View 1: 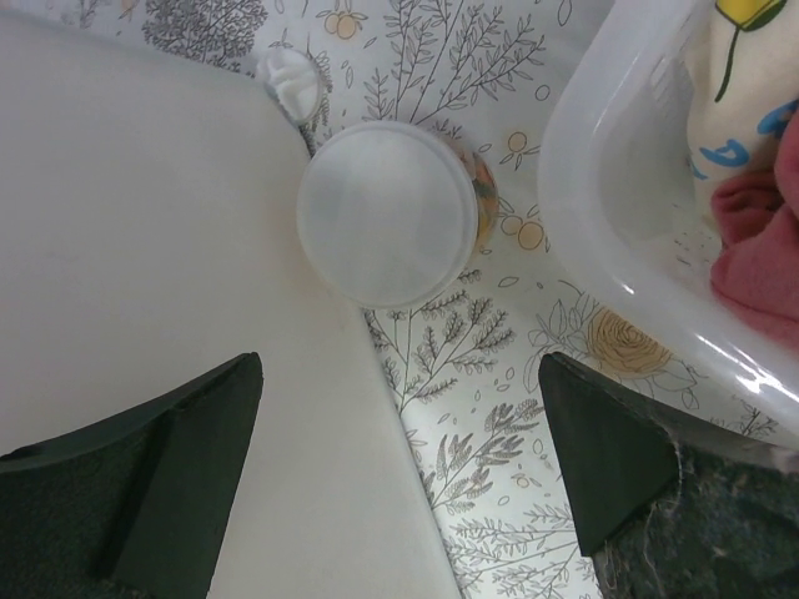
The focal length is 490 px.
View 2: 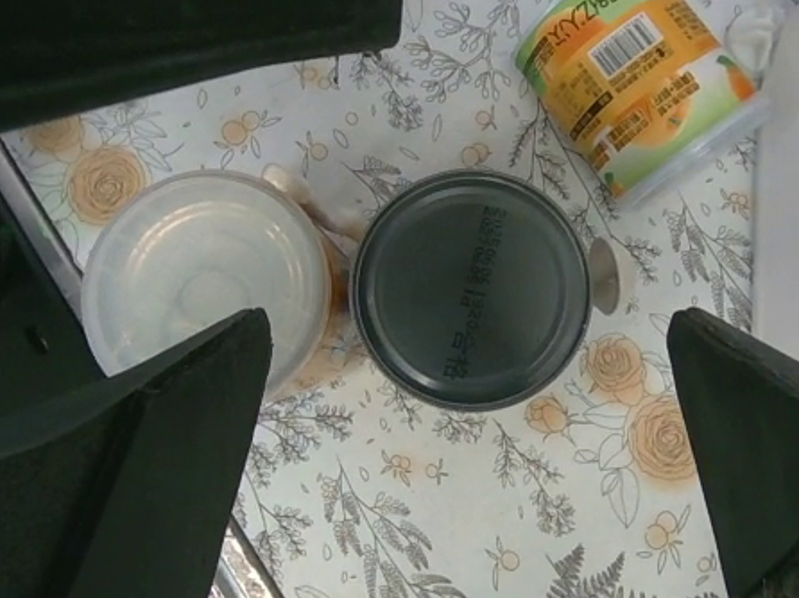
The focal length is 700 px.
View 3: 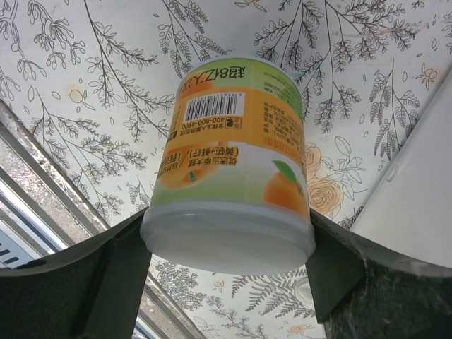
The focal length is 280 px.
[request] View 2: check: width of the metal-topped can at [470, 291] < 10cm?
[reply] Yes
